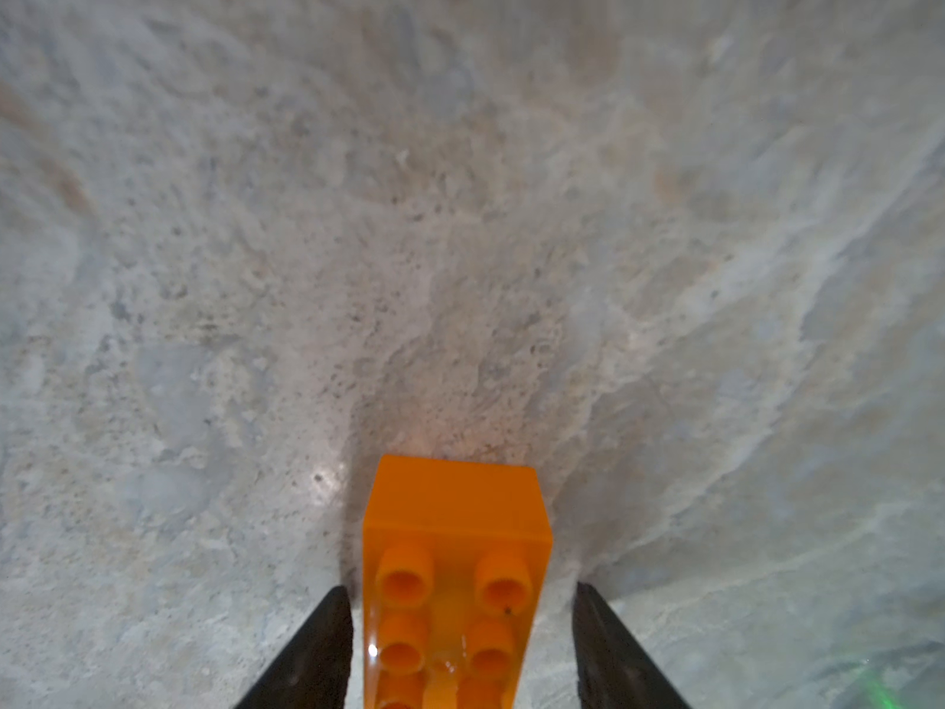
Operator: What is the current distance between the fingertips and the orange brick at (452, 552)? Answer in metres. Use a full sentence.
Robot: The gap between the jaw tips and the orange brick at (452, 552) is about 0.034 m.
